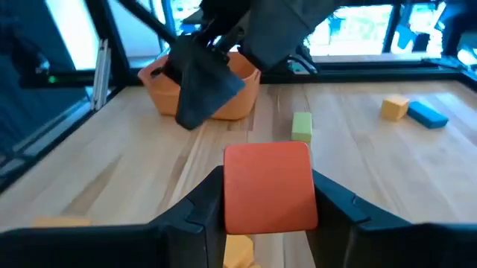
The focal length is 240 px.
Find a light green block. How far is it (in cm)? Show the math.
Position in the image: (302, 116)
Edges: (292, 126), (311, 127)
Apparent size = sqrt((311 - 292)^2 + (127 - 126)^2) = 19 px
Actual size: about 2.9 cm
Depth = focal length * actual size / apparent size = 240 * 2.9 / 19 = 36.6 cm
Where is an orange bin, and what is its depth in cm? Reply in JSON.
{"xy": [162, 88], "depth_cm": 43.4}
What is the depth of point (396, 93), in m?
0.47
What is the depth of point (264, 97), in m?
0.49
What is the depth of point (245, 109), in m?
0.41
